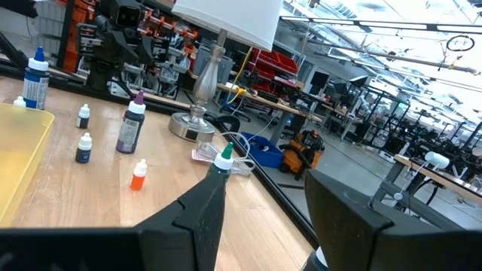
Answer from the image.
From the wrist camera view, is the white cap @ column 86, row 139 on the gripper's left side? Yes or no? -> Yes.
Tell me if the purple-capped bottle @ column 132, row 120 is further right than the fingers. Yes or no? -> No.
Determine the left-right offset of the orange bottle @ column 141, row 166 from the fingertips. Use cm. Count right as positive. -> -16.2
Along the approach axis only, how far from the fingertips to the purple-capped bottle @ column 132, row 120? Use cm. -> 31.7
How far should I advance the hand so its fingertips are level with the orange bottle @ column 141, row 166? Use cm. -> 22.6
